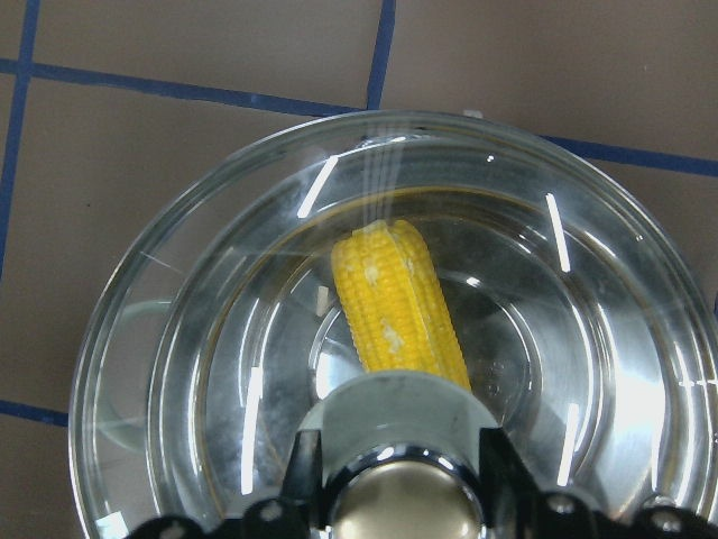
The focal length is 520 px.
In terms of distance from the camera, by what margin does the spot at pixel [632, 32] exceed the spot at pixel [588, 427] in centimetres? Tell me briefly.
The spot at pixel [632, 32] is farther by 6.3 centimetres.

What's the range from the camera to the spot at pixel [699, 99] in centimetres? Tell me briefly.
Roughly 32.5 centimetres.

How far away does the spot at pixel [444, 184] sit from the point where this was shot in centimetres? Tell me briefly.
The spot at pixel [444, 184] sits about 22.5 centimetres away.

depth of the spot at pixel [482, 283]
Report lengths in centimetres. Tell me briefly.
I'd say 28.4 centimetres.

At what distance from the camera does the spot at pixel [610, 485] appear in centimetres? Tell me briefly.
25.0 centimetres from the camera.

How far is the spot at pixel [610, 485] to the spot at pixel [444, 184] in centimetres? Tell me briefly.
I get 16.5 centimetres.

